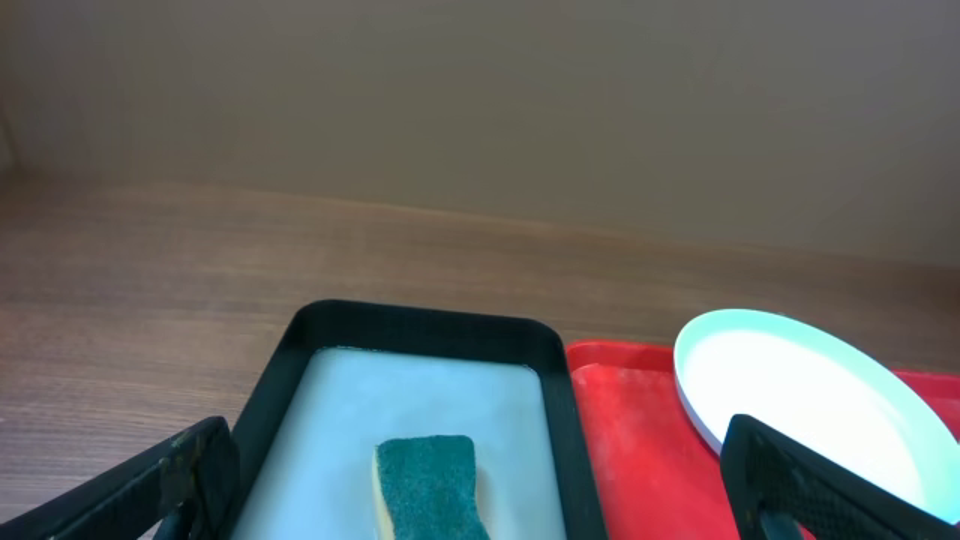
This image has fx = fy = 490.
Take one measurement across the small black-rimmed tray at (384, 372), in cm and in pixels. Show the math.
True span ~ 18.8 cm
Edge pixels: (237, 420), (578, 420)
Span in pixels = 578 - 237 = 341 px
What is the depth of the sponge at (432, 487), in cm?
25.0
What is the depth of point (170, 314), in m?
0.378
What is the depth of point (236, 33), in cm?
51.0
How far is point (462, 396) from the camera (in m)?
0.336
